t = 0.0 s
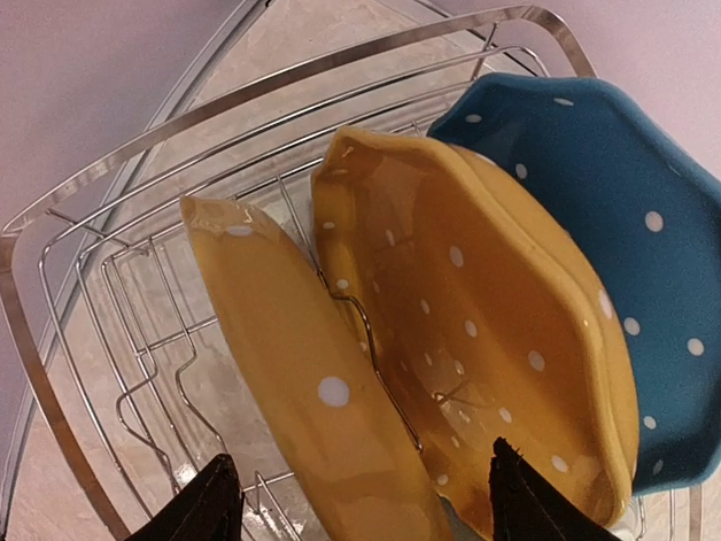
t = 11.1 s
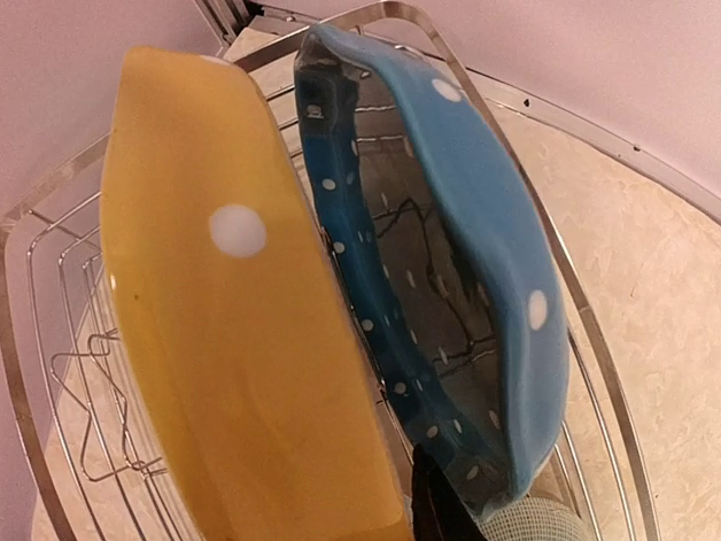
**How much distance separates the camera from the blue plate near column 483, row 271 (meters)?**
0.068

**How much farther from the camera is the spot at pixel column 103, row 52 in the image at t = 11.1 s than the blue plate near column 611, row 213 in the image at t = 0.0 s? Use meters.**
0.125

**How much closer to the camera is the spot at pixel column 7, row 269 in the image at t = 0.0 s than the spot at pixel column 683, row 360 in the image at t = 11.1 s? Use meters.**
0.088

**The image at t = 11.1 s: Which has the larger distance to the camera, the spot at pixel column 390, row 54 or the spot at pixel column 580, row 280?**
spot at pixel column 580, row 280

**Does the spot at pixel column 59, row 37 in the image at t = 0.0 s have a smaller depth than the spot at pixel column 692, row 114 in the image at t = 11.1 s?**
yes

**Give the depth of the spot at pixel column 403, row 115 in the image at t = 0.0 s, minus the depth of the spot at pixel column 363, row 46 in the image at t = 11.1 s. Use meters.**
0.182

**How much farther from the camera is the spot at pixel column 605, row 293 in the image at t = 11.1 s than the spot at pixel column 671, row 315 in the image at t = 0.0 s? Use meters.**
0.143

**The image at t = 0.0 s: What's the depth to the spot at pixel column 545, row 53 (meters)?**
0.263

